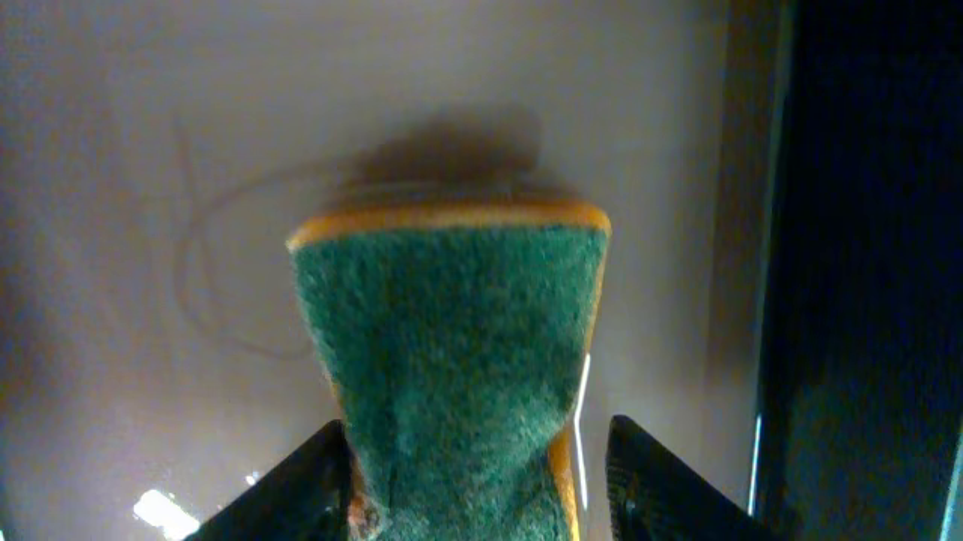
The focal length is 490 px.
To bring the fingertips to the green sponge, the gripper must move 4 mm left, 26 mm up and 4 mm back.
